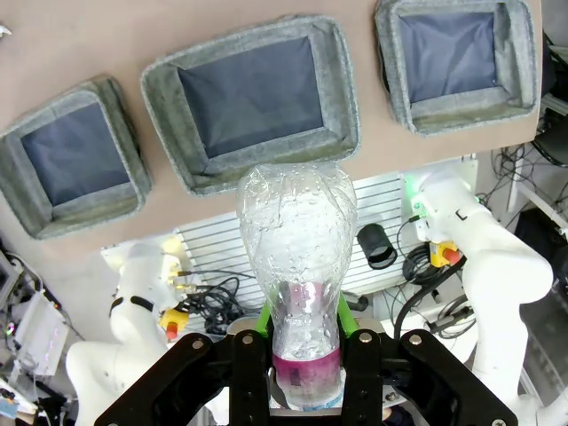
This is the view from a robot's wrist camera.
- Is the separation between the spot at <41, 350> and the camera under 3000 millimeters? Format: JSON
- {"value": true}
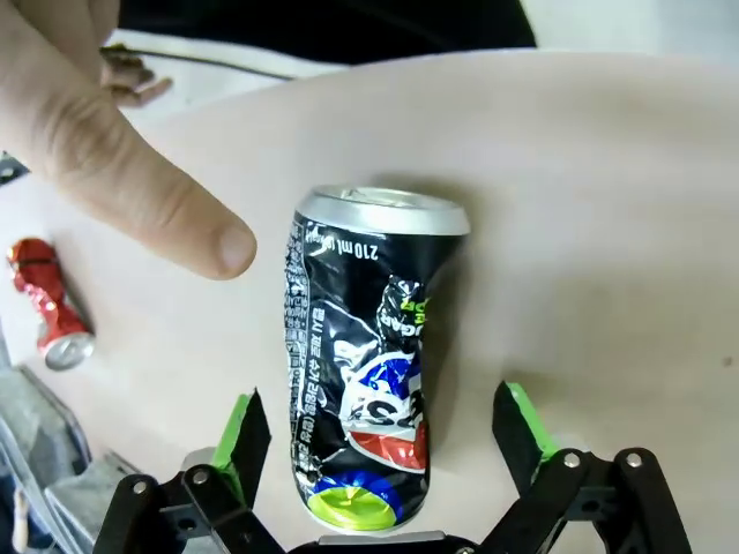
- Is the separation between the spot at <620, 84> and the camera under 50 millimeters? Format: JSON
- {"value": false}
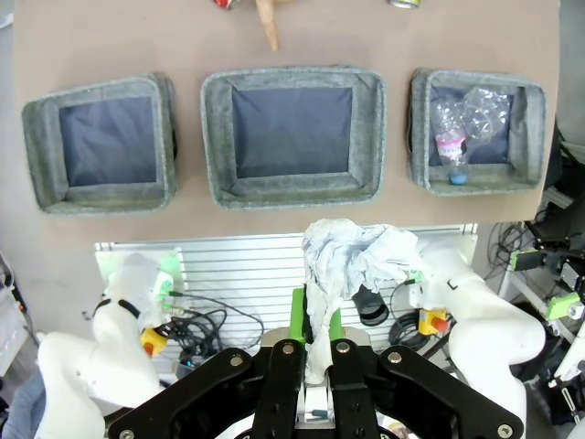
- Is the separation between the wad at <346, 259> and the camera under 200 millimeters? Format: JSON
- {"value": true}
